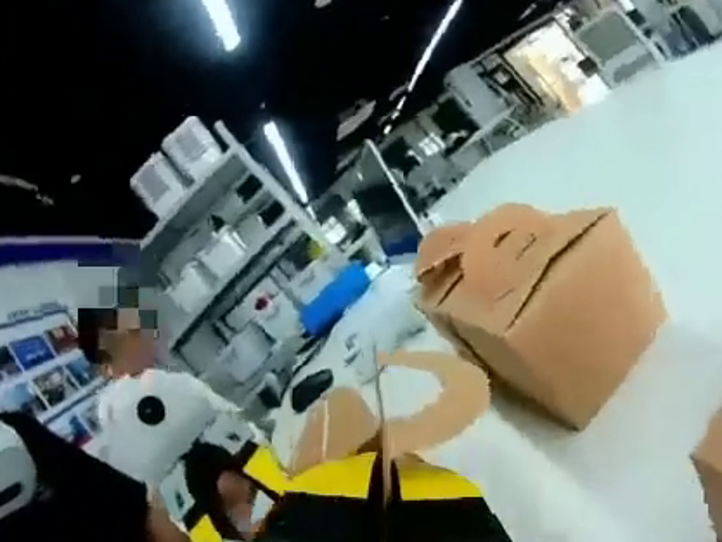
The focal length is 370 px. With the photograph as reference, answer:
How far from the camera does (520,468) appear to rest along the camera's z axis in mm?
177

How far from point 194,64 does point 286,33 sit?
36.93 inches

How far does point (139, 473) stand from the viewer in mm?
208

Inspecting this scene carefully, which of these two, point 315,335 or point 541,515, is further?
point 315,335

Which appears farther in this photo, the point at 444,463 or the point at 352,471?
the point at 444,463

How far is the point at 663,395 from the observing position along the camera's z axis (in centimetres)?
13.1

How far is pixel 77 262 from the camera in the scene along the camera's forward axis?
2.255 meters

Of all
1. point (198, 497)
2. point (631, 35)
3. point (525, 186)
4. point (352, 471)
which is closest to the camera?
point (352, 471)

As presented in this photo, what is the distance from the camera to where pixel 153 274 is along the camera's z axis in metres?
2.621

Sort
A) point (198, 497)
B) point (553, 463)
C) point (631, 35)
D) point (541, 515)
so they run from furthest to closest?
point (631, 35) → point (198, 497) → point (553, 463) → point (541, 515)

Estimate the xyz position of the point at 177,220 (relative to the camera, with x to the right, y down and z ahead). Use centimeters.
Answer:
(-125.2, -34.8, 225.1)

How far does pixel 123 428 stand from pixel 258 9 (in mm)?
3038

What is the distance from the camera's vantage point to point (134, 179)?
7.008ft

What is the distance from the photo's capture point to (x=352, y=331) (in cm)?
75.0

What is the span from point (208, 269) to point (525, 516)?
2.422 m

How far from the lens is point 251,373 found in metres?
2.185

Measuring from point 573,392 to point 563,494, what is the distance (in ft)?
0.181

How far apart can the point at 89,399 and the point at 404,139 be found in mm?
5107

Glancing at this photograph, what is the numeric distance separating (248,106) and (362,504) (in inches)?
161.15

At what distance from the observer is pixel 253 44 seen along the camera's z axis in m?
2.632

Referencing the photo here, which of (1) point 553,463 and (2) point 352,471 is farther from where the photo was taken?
(1) point 553,463

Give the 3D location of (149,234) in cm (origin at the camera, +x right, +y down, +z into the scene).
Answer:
(-138.8, -24.7, 210.2)

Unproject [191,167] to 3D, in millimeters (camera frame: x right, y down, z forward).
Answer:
(-1145, -702, 2200)
